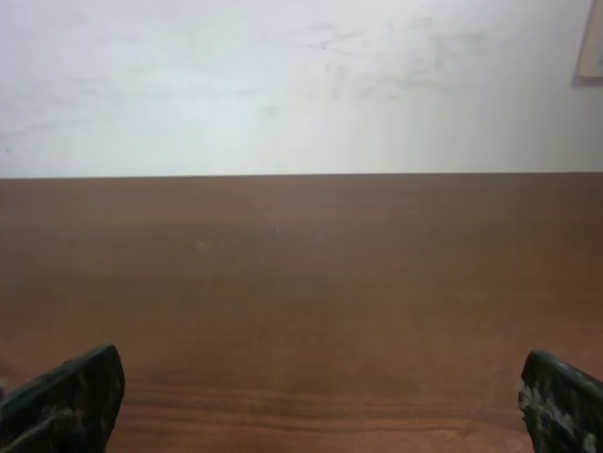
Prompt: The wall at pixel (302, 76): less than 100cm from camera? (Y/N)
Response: Y

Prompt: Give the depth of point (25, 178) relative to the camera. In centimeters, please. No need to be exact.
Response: 67cm

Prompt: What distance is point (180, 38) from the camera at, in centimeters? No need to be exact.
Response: 54cm

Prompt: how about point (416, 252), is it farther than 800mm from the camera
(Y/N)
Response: N

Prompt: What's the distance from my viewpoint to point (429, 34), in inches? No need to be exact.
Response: 20in

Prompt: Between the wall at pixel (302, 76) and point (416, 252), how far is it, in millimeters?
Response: 291mm

